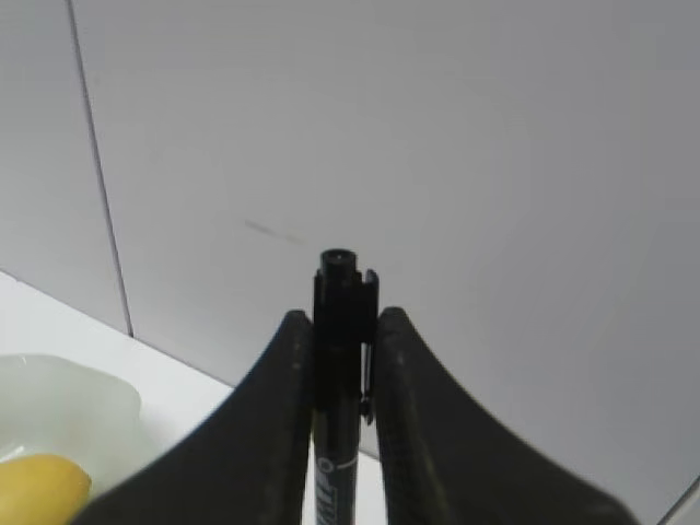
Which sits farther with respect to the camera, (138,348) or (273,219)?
(138,348)

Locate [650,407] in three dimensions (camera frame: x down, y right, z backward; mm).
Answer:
(80, 144, -262)

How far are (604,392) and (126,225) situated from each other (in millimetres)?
323

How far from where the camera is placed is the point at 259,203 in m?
0.317

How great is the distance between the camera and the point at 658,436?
0.878 feet

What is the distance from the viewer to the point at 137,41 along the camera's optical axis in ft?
0.994

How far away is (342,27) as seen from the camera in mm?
243

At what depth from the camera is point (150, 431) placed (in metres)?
0.371

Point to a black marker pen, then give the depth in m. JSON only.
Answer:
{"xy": [341, 317], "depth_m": 0.106}

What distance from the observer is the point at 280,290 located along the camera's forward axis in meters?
0.345

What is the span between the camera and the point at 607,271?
0.783 feet

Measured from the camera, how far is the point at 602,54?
0.663 feet

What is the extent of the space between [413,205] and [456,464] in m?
0.207

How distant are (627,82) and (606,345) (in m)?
0.122

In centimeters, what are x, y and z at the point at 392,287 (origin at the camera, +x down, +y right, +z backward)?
(2.5, 2.2, -30.0)

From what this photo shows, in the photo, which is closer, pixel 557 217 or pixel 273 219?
pixel 557 217

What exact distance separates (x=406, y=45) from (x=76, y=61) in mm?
218

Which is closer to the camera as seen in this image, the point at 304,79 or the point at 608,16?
the point at 608,16
